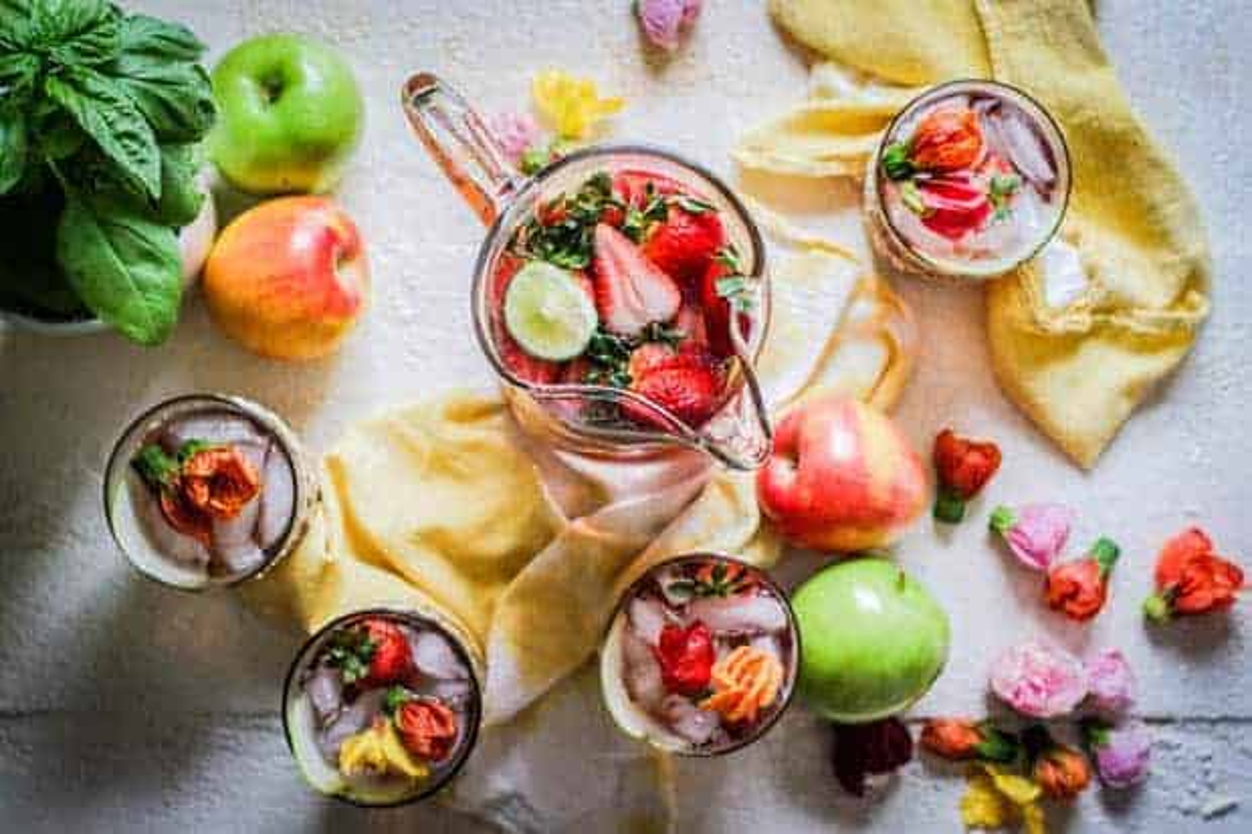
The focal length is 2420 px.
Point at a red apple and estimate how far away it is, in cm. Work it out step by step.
Pixel: (841, 477)
Edges: (770, 459), (925, 499)
Apparent span = sqrt((925 - 770)^2 + (499 - 459)^2) = 160 px
Real span ≈ 7.2 cm
Distance = focal length * real span / apparent span = 2420 * 7.2 / 160 = 108.9 cm
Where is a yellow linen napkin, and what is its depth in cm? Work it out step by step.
Pixel: (560, 507)
Edges: (263, 610), (911, 338)
Apparent span = sqrt((911 - 263)^2 + (610 - 338)^2) = 703 px
Real span ≈ 32.0 cm
Distance = focal length * real span / apparent span = 2420 * 32.0 / 703 = 110.2 cm
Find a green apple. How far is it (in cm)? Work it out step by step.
Pixel: (285, 116)
Edges: (277, 192), (293, 35)
Apparent span = sqrt((293 - 277)^2 + (192 - 35)^2) = 158 px
Real span ≈ 7.1 cm
Distance = focal length * real span / apparent span = 2420 * 7.1 / 158 = 108.7 cm
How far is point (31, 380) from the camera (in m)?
1.122
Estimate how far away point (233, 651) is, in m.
1.121
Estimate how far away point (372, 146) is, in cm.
113.3
